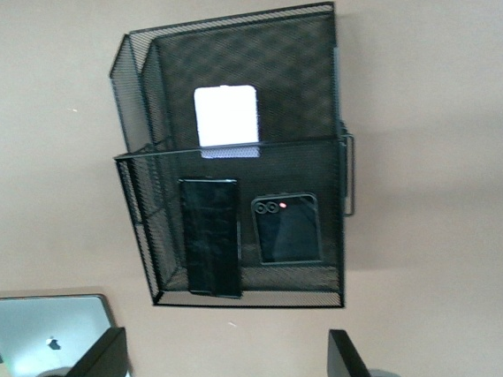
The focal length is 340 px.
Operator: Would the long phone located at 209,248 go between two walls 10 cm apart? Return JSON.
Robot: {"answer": true}
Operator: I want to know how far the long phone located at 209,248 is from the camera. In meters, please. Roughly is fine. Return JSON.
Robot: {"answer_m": 0.42}
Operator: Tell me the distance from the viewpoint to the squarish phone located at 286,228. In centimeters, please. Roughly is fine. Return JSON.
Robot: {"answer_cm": 39}
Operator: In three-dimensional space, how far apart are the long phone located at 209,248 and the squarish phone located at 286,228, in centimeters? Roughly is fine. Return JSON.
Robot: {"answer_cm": 10}
